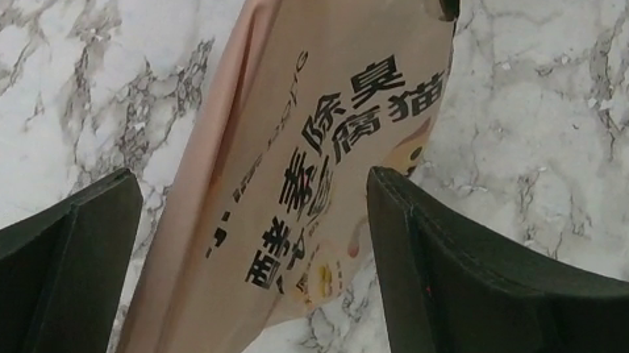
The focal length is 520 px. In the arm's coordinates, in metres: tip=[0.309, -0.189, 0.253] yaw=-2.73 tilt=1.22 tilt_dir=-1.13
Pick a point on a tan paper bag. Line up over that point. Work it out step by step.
Tan paper bag: at (329, 83)
Going straight down, the gripper lands at: (252, 180)
Offset right in the picture ≈ 0.025 m
Offset up in the picture ≈ 0.036 m
Picture right, in the arm's axes = (cos(yaw), sin(yaw)) = (cos(-2.73), sin(-2.73)) = (-0.916, -0.400)
Picture up, in the arm's axes = (-sin(yaw), cos(yaw)) = (0.400, -0.916)
Move = offset right × picture right + offset up × picture up = 0.025 × (-0.916, -0.400) + 0.036 × (0.400, -0.916) = (-0.009, -0.043) m
Target = tip + move = (0.309, -0.189) + (-0.009, -0.043) = (0.300, -0.232) m
Length of the move = √((-0.009)² + (-0.043)²) = 0.044 m
Already lined up (within 0.02 m)? 0.044 ≥ 0.02, so no
